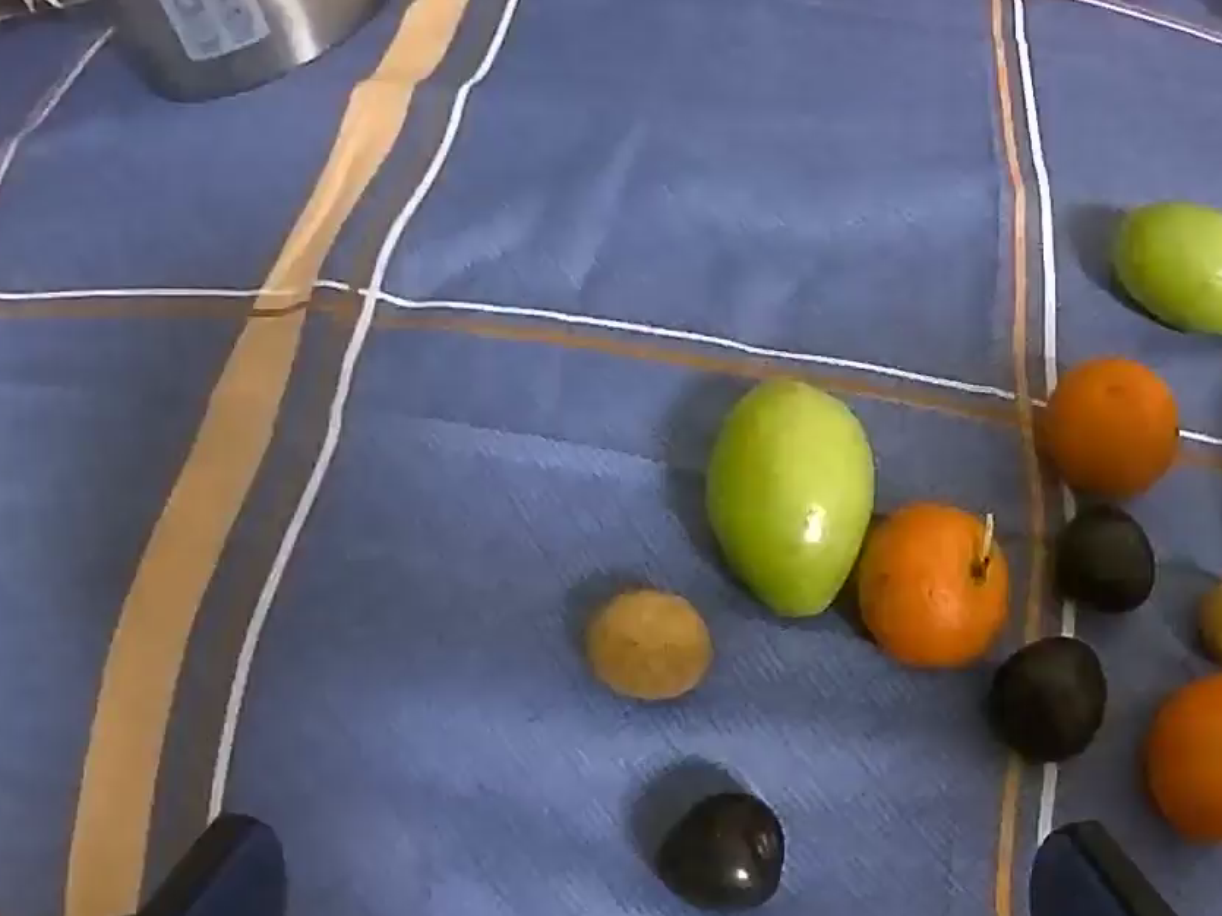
For the log: distance between the rough tan round fruit near <646, 641> and the green mango near <1190, 265>? Approx. 18.6 centimeters
The rough tan round fruit near <646, 641> less wide than 1.3 centimeters? No
